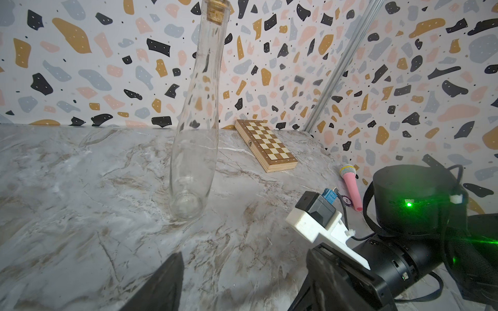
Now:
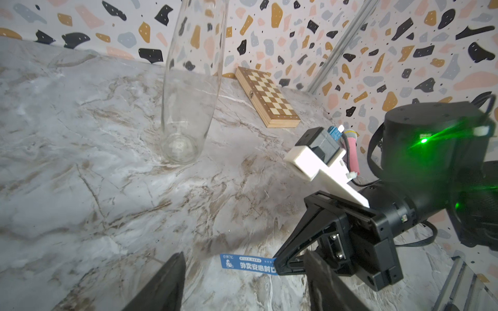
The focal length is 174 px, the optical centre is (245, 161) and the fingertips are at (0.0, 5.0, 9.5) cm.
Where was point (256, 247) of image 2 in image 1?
[261, 300]
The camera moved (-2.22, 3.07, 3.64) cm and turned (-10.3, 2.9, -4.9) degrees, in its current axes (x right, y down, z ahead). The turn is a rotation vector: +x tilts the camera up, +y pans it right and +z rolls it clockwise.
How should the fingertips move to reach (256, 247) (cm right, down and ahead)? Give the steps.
Match in image 1: (261, 300)
Lens distortion: small, but non-square pixels can throw off triangulation
Depth by eye ~ 28.1 cm
Right of the camera ~ 1.6 cm
Down from the camera ~ 12.9 cm
Offset = (right, down, depth) - fingertips = (1.6, 12.9, 28.1) - (0.0, 5.0, 9.5) = (1.6, 7.9, 18.6) cm
Would closing now pinch that exact spot? no
